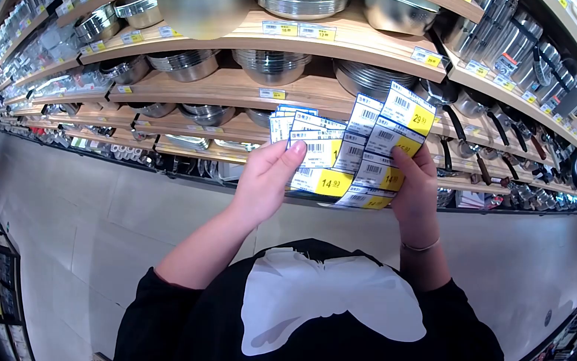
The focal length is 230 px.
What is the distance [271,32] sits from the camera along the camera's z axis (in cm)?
43.7

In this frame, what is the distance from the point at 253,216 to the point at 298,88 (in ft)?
1.88

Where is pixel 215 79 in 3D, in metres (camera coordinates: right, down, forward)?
(-0.261, -0.346, 0.718)

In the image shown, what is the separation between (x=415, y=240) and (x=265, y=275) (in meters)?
0.19

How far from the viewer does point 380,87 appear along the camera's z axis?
573mm

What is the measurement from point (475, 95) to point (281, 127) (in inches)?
35.51

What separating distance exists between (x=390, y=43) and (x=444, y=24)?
9.41 inches

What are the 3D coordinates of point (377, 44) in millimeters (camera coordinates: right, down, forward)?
(201, -308, 426)

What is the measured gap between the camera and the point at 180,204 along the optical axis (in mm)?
1257

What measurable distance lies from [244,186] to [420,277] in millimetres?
279

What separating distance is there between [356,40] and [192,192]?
1.18m

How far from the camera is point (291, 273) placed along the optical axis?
0.751ft

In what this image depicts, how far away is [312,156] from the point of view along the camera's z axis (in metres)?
0.23

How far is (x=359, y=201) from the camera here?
26.7cm

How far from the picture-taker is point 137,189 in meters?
1.34

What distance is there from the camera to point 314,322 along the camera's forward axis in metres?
0.18

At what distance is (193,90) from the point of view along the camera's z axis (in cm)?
72.1

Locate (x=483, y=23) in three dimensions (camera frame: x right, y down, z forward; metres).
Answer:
(0.477, -0.377, 0.298)
